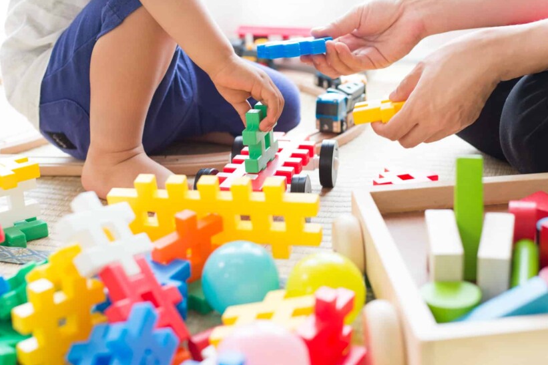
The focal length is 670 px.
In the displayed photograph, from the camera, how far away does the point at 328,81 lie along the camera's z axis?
157 centimetres

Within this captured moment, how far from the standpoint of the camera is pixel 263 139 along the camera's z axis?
0.90 m

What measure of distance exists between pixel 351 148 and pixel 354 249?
1.69ft

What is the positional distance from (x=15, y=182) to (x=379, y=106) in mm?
468

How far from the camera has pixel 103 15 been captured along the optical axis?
101 cm

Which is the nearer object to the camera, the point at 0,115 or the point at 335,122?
the point at 335,122

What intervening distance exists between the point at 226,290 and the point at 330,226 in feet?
0.91

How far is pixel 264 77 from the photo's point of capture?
942 mm

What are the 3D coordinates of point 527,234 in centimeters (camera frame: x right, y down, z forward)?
(24, 5, 64)

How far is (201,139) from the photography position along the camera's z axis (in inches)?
49.8

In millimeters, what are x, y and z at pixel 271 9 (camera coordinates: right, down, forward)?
(-6, -484, 1887)

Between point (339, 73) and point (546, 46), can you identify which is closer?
point (546, 46)

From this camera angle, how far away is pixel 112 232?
2.05 ft

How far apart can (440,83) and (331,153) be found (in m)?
0.25

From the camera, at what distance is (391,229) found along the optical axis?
732mm

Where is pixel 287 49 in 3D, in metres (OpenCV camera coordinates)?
(0.02, -0.17, 0.88)

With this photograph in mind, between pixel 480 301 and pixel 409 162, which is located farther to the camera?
pixel 409 162

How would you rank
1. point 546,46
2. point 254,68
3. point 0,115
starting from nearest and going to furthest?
1. point 546,46
2. point 254,68
3. point 0,115

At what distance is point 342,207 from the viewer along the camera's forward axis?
94 centimetres

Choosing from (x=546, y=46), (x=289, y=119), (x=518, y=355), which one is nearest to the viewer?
(x=518, y=355)

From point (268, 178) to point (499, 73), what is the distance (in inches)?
11.5

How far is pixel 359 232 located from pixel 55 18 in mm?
709

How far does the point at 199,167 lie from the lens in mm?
1097
